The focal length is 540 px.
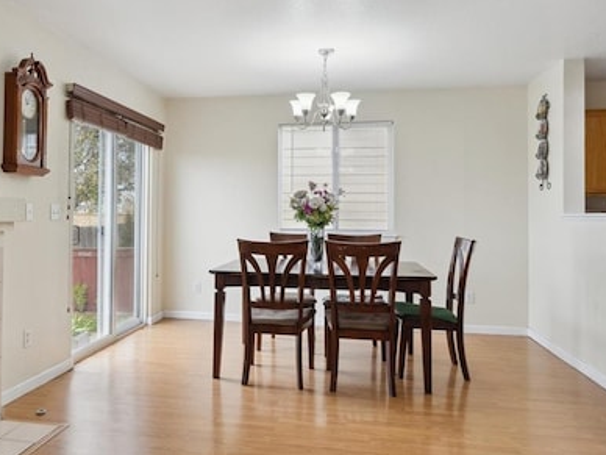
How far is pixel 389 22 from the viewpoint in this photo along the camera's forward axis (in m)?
3.65

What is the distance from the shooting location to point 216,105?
19.4 ft

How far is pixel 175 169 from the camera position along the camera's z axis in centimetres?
596

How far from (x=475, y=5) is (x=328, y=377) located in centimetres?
264

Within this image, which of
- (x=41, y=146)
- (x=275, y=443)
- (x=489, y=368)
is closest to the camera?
(x=275, y=443)

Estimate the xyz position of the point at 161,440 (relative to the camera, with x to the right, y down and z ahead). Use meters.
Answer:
(-0.73, 1.09, 2.79)

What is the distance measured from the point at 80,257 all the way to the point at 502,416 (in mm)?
3213

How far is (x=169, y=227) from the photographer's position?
5.97 m

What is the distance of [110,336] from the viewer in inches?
189

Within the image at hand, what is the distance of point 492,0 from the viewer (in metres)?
3.30

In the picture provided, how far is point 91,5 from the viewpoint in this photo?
3215 mm

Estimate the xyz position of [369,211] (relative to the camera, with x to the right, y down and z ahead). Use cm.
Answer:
(68, -17, 576)

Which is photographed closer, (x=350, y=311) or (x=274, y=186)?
(x=350, y=311)

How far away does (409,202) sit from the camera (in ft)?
18.7

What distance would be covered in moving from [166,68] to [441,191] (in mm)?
2977

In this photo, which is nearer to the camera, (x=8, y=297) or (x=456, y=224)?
(x=8, y=297)

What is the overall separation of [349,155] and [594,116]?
2.25 meters

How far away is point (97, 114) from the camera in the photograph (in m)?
4.20

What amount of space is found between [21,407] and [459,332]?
2.95 meters

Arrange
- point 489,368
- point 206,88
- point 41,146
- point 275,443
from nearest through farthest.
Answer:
1. point 275,443
2. point 41,146
3. point 489,368
4. point 206,88

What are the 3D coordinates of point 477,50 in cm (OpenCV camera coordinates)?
(134, -138, 433)

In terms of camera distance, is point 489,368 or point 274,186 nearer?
point 489,368

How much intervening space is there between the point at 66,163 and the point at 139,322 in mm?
2217
